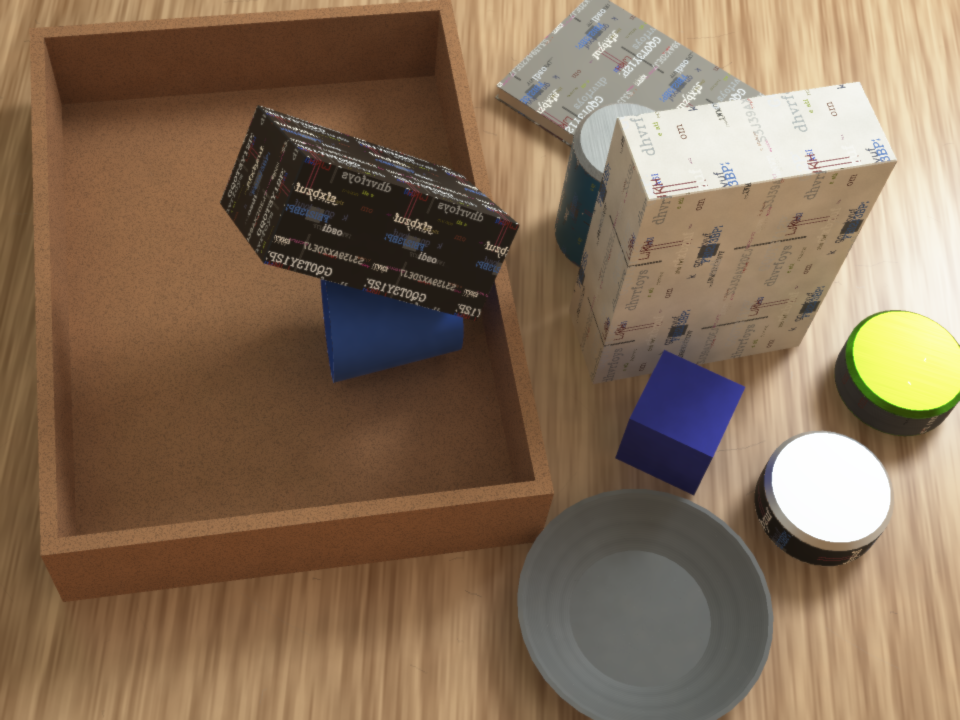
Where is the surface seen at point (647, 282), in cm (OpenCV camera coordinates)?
(10.3, -4.8, 89.2)

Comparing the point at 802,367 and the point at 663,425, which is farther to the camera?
the point at 802,367

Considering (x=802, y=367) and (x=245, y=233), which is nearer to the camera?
(x=245, y=233)

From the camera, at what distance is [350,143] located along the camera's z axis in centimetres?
89.9

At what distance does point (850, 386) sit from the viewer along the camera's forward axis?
0.984 meters

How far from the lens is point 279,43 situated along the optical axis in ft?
3.474

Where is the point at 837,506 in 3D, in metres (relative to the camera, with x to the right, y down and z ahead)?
(0.228, 0.094, 0.926)

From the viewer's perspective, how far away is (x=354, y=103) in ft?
3.606

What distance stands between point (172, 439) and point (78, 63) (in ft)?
0.968

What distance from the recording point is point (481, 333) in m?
1.007

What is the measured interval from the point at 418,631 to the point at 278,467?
143 mm

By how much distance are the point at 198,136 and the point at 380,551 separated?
361 mm

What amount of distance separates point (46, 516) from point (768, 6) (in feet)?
2.329

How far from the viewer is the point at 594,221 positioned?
3.026ft

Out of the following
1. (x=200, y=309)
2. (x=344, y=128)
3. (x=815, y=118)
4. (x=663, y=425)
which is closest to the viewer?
(x=815, y=118)

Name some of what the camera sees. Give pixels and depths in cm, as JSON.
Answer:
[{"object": "block", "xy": [679, 422], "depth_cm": 92.1}, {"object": "plate", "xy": [645, 608], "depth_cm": 91.4}]

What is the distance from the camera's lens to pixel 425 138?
1088 millimetres

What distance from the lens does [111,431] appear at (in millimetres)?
947
